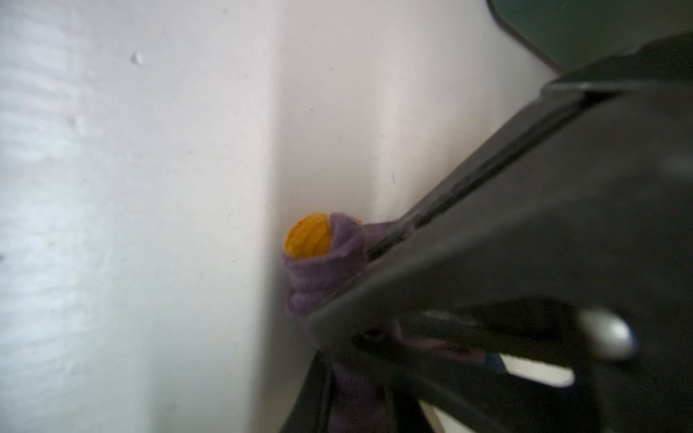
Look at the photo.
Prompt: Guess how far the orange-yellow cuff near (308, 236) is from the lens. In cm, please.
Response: Somewhere near 8.0 cm.

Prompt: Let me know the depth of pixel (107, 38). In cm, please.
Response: It's 6.0 cm away.

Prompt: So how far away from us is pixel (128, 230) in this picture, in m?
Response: I'd say 0.065 m.

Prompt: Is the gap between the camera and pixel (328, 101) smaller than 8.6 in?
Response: Yes.

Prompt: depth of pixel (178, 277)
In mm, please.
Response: Approximately 71 mm.

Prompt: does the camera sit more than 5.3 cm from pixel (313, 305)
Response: Yes.

